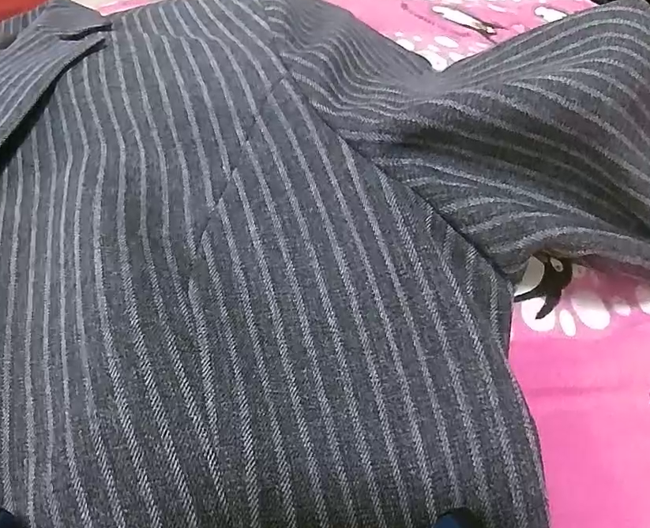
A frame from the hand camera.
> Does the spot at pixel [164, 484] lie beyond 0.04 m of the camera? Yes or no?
yes
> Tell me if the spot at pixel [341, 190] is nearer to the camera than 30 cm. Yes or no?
yes
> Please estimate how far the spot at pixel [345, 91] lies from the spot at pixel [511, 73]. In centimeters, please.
around 6.3 cm
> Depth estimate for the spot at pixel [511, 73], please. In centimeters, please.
around 15.1 cm
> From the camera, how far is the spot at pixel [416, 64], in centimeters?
around 23.5 cm
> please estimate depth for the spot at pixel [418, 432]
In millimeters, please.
around 107 mm
